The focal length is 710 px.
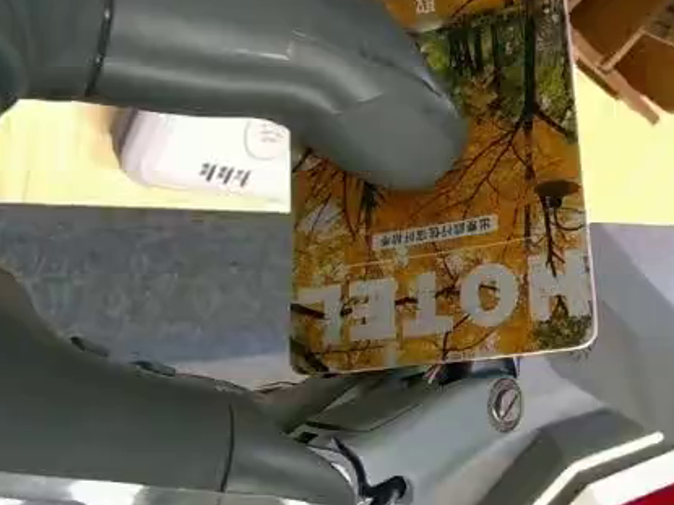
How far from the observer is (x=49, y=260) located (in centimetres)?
131.9

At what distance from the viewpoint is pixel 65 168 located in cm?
30.3

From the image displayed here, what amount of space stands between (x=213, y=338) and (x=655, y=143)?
132.1 centimetres

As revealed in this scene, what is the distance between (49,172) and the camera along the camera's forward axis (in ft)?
0.99

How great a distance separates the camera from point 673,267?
2.57 m

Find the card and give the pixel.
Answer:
(505, 190)

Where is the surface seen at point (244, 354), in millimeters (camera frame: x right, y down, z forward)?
(-217, 248, 1781)

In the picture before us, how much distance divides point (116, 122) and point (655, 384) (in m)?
1.11

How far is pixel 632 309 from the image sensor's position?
4.055ft

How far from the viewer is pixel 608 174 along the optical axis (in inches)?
19.41

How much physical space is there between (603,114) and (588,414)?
3.03 metres

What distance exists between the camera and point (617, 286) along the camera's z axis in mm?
1287

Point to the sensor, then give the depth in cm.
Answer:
(195, 151), 29.0 cm

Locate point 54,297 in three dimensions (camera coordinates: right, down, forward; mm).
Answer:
(-508, 82, 1384)

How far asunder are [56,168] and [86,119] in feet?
0.09

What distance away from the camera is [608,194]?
1.677ft
